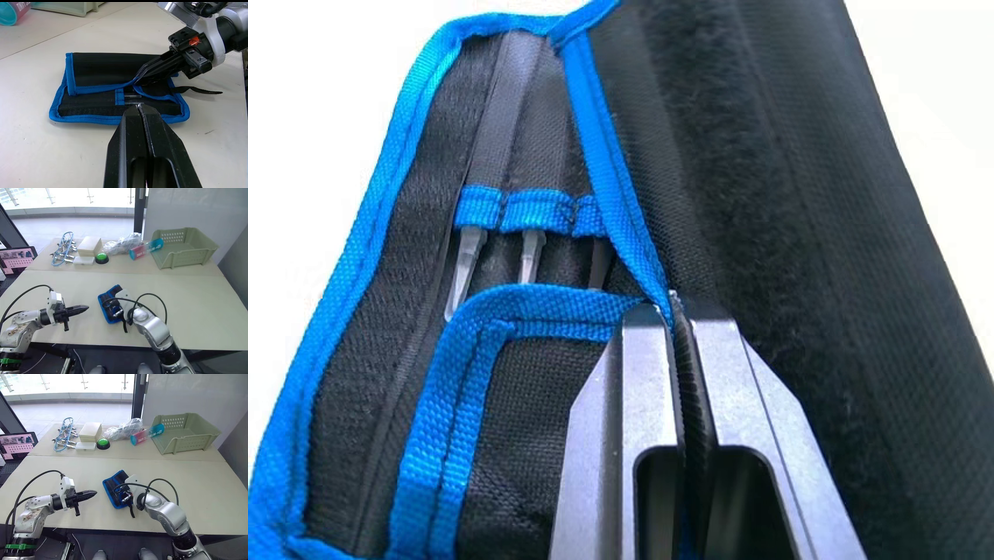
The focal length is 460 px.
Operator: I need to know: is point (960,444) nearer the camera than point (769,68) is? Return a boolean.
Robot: True
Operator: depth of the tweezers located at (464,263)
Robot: 4.4 inches.
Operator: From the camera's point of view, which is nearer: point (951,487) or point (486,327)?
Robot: Point (951,487).
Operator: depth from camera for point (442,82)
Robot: 5.4 inches.
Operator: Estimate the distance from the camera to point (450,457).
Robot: 3.5 inches.
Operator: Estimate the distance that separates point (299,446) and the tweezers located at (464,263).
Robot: 2.0 inches.
